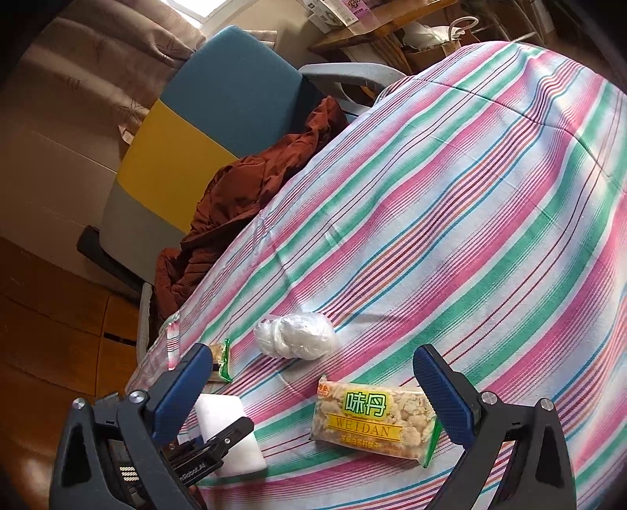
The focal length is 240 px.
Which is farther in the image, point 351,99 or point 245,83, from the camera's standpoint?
point 351,99

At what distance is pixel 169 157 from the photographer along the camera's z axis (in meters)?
0.69

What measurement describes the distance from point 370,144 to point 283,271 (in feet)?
0.63

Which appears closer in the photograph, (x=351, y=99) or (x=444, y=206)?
(x=444, y=206)

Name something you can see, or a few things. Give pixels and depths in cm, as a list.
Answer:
- counter (470, 196): 16.4 cm

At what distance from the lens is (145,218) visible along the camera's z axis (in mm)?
811

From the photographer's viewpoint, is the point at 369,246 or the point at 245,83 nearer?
the point at 369,246

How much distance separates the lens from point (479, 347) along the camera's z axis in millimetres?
128

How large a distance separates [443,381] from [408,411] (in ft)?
0.22

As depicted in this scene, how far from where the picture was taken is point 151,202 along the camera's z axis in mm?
776

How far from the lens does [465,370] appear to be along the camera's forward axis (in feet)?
0.42

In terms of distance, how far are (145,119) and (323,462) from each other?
1058 mm

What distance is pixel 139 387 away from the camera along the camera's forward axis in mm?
593

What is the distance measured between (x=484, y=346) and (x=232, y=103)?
886mm

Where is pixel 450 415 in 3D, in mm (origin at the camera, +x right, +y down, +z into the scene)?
(52, 53, 68)

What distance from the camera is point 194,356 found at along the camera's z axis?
3.65 inches

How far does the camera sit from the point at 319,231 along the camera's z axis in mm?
269

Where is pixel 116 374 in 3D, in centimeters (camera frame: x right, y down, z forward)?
(-110.1, 56.3, 93.5)
